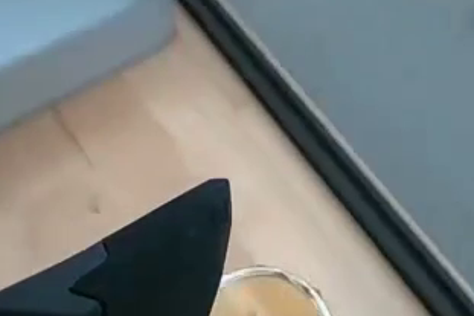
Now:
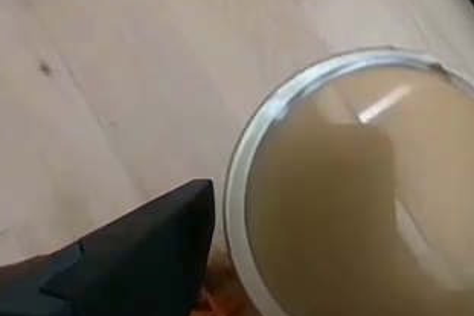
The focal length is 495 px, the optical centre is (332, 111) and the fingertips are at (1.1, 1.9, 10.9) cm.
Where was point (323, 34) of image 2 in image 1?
[250, 250]
